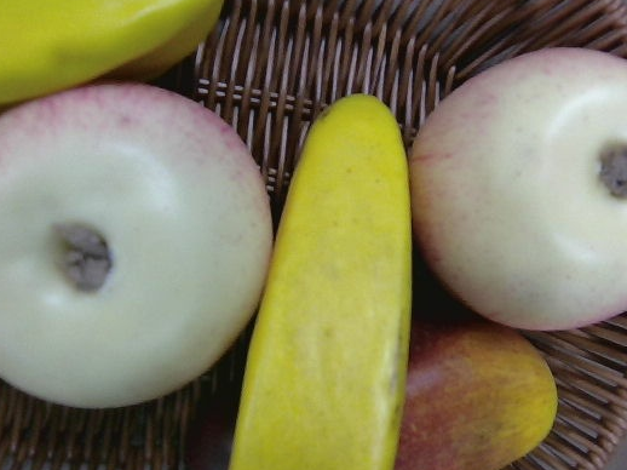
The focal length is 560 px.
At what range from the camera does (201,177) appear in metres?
0.122

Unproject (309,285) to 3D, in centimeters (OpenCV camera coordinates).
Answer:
(-0.1, 1.2, 13.1)

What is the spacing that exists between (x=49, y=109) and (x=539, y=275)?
121mm

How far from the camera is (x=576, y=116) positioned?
0.135 m

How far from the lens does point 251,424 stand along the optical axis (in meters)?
0.122

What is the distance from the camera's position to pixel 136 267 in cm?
11.7

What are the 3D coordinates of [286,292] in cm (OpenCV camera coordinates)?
(-0.6, 1.4, 13.1)

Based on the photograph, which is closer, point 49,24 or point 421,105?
point 49,24

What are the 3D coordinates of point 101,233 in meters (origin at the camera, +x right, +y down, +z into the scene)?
(-0.044, 0.000, 0.115)

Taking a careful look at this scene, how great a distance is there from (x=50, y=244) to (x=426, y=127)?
4.18 inches

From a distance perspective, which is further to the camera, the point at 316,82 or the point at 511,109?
the point at 316,82

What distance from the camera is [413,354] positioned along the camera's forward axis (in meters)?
0.160

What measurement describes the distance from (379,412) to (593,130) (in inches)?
3.32

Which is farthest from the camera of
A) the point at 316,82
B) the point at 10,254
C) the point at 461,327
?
the point at 316,82

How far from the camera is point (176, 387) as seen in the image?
0.130m

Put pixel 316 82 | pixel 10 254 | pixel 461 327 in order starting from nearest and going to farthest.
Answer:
pixel 10 254
pixel 461 327
pixel 316 82

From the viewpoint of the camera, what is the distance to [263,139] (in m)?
0.189

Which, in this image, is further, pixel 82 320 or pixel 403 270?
pixel 403 270

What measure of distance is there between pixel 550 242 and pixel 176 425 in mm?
136

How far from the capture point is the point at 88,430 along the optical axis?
18.6 centimetres

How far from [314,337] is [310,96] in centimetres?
9.7

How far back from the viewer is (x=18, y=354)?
4.57 inches

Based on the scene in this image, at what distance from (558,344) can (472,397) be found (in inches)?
2.59
